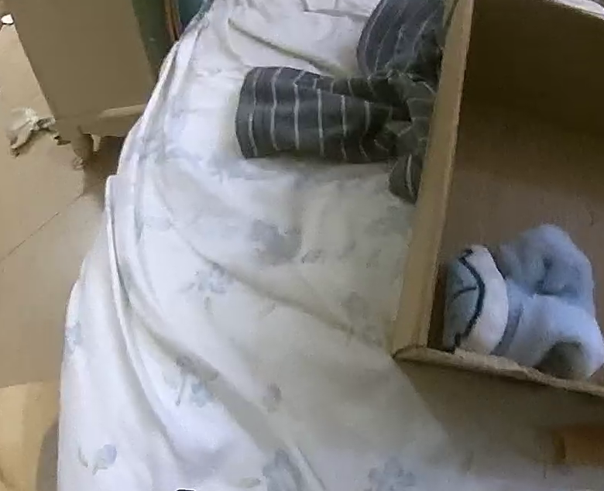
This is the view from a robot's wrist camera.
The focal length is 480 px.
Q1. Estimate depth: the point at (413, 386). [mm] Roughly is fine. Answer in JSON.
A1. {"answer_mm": 233}

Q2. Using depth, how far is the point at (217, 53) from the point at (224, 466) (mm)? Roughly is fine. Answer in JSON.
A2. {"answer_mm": 374}

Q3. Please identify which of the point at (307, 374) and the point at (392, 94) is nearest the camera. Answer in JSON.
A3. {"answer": "point at (307, 374)"}

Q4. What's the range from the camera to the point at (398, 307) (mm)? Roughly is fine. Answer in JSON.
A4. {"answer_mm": 243}

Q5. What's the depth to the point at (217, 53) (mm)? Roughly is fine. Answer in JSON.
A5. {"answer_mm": 439}

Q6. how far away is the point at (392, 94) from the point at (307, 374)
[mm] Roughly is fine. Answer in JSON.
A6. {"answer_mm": 209}

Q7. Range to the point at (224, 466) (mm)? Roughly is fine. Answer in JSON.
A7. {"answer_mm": 215}

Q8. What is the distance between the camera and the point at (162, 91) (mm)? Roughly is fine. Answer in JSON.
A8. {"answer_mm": 402}

